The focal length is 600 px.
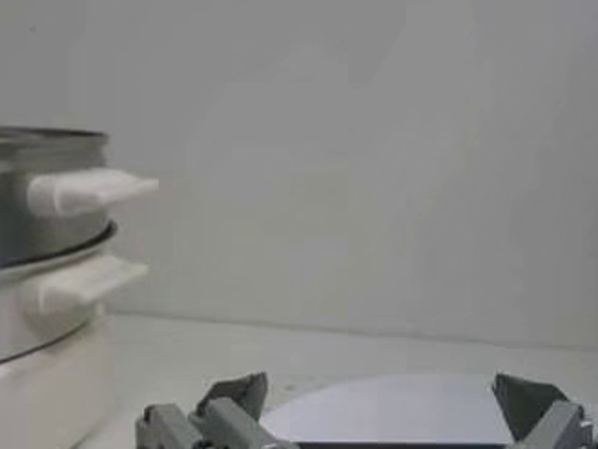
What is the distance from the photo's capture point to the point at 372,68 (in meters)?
0.63

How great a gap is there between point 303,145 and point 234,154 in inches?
3.11

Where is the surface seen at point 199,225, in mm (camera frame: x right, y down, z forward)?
(-111, 2, 695)

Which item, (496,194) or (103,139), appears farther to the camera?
(496,194)

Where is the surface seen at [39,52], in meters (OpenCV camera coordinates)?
(-0.292, -0.195, 0.712)

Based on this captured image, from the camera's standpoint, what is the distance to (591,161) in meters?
0.59

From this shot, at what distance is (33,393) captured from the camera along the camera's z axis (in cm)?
38.9

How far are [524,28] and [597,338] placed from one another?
0.34m

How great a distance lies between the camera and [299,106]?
0.66 m

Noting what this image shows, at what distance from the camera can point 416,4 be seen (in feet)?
1.98

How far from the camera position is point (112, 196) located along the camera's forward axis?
0.38 metres

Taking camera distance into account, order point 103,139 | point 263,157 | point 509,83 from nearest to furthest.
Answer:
point 103,139 → point 509,83 → point 263,157

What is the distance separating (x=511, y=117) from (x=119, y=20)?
440mm

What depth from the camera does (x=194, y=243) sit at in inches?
27.56

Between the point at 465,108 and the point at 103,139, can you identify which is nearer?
the point at 103,139

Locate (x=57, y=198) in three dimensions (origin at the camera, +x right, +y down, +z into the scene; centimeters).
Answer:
(-14.0, -1.5, 36.5)

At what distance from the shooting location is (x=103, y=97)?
706 mm

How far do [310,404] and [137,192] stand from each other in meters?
0.20

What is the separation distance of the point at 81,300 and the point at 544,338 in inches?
18.98

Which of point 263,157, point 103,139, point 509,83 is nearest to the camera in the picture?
point 103,139

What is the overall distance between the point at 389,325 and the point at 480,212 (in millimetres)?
161

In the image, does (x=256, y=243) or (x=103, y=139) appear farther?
(x=256, y=243)

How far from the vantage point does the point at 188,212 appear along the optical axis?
0.70 m
